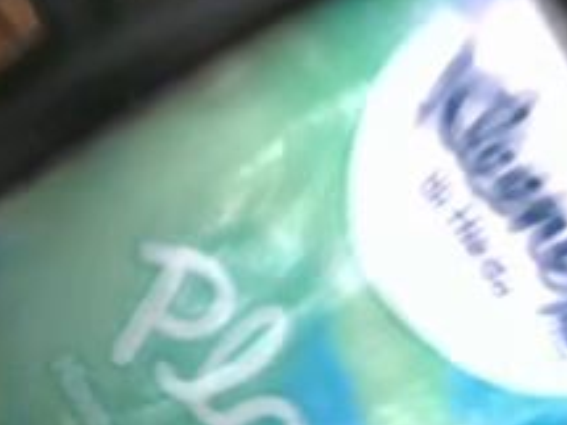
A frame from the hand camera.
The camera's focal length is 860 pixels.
**distance camera the spot at (151, 75)**
Approximately 3.8 inches.

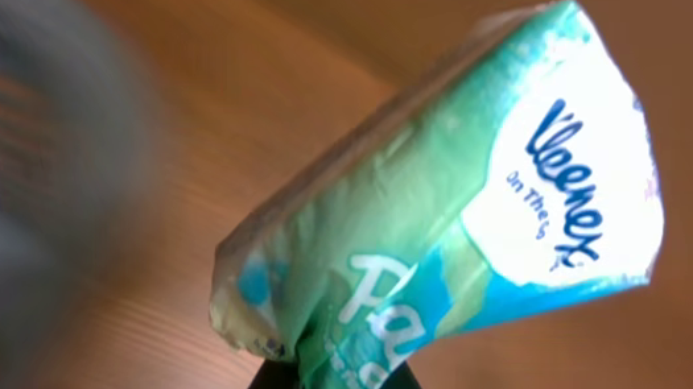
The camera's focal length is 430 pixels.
**distance camera the spot at (94, 114)**
Approximately 15.7 inches.

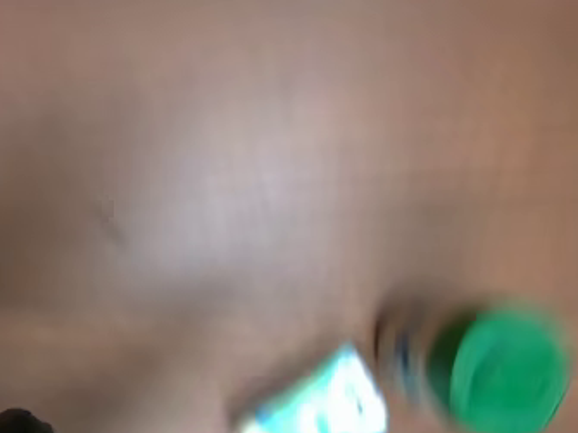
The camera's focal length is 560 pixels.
**distance camera the spot at (111, 109)**
Approximately 11.6 inches.

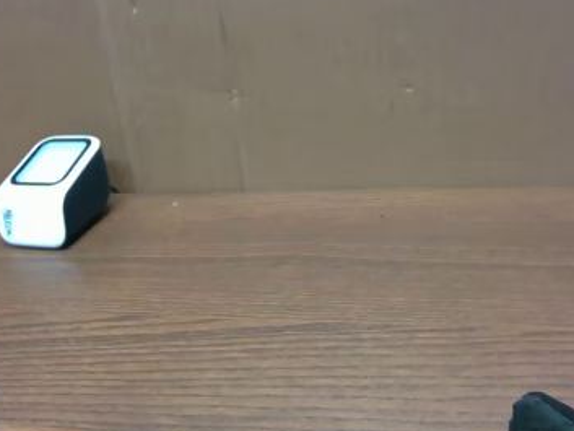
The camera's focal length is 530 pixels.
**distance camera the spot at (340, 430)**
Approximately 12.4 inches.

